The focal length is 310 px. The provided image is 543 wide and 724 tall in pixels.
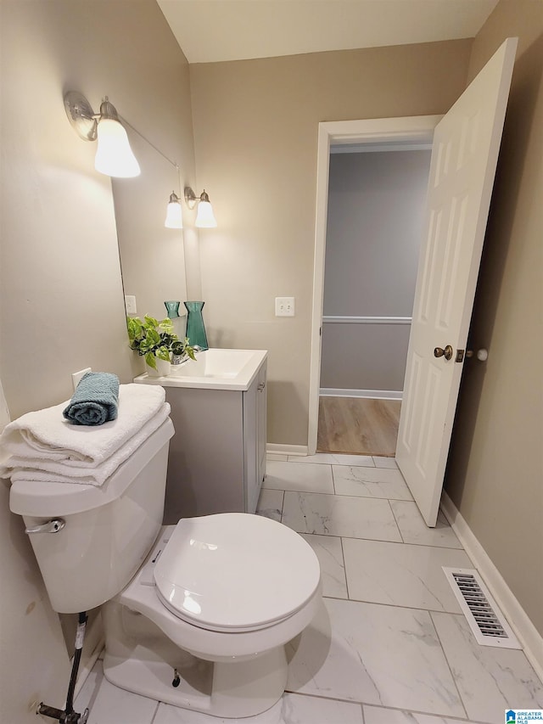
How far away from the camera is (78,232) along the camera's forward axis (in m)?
0.91

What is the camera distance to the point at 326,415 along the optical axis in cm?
286

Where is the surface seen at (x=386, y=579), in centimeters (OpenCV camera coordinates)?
(48, 91, 129)

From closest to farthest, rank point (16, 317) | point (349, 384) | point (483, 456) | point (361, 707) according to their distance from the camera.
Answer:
point (16, 317) < point (361, 707) < point (483, 456) < point (349, 384)

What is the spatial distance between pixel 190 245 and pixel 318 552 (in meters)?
1.73

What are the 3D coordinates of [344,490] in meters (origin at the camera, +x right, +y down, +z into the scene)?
(0.43, 0.76, 1.83)

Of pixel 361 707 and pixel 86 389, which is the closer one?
pixel 86 389

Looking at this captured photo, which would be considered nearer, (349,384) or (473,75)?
(473,75)

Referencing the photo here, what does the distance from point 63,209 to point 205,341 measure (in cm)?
99

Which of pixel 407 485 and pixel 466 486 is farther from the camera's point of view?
pixel 407 485

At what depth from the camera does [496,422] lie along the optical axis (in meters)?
1.27

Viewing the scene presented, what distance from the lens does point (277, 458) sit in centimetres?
215

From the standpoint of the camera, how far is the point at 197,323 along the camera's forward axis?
5.69 ft

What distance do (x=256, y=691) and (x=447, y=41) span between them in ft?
9.08

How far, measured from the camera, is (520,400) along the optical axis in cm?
113

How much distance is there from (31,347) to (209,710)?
3.70 ft

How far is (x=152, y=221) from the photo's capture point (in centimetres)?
137

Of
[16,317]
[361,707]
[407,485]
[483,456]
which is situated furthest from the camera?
[407,485]

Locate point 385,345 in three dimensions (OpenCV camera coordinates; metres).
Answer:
(1.18, -0.18, 3.20)

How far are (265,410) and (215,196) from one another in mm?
1309

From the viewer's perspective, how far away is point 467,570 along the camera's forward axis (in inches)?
52.3

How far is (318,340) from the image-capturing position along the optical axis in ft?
6.44

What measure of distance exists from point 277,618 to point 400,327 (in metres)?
2.89
